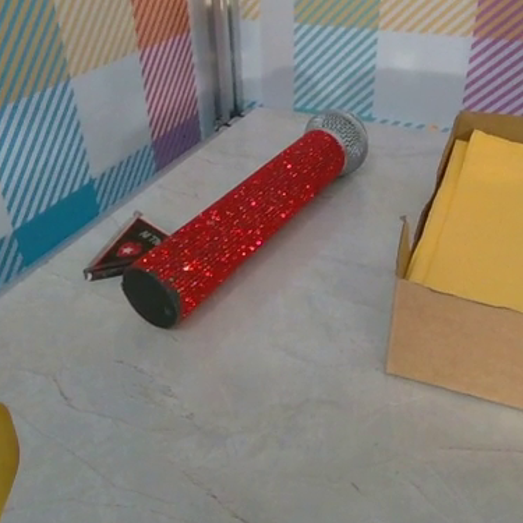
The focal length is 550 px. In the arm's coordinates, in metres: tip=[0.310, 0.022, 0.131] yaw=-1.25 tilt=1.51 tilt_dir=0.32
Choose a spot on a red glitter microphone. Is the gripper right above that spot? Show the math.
Red glitter microphone: at (175, 278)
Where the gripper would land: below the picture
Offset right in the picture ≈ -0.054 m
Offset up in the picture ≈ 0.159 m
Picture right, in the arm's axes = (cos(yaw), sin(yaw)) = (cos(-1.25), sin(-1.25)) = (0.315, -0.949)
Picture up, in the arm's axes = (-sin(yaw), cos(yaw)) = (0.949, 0.315)
Move = offset right · picture right + offset up · picture up = -0.054 · (0.315, -0.949) + 0.159 · (0.949, 0.315) = (0.134, 0.101) m
Target = tip + move = (0.310, 0.022) + (0.134, 0.101) = (0.444, 0.123) m
Distance to move = √(0.134² + 0.101²) = 0.168 m
Lined up (within 0.02 m)? 0.168 ≥ 0.02, so no
